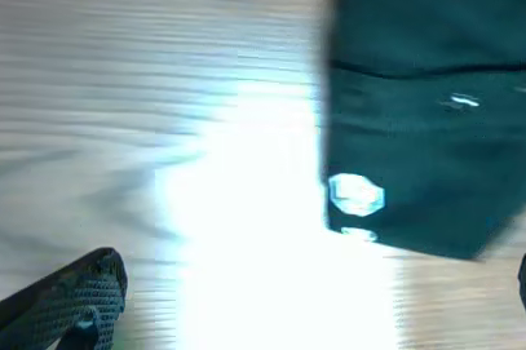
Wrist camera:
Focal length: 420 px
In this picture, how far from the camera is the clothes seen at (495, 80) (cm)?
19.9 cm

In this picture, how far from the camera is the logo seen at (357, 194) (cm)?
21.8 cm

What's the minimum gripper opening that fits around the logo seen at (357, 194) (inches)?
1.1 in

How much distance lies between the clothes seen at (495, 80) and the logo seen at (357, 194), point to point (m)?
0.088 m

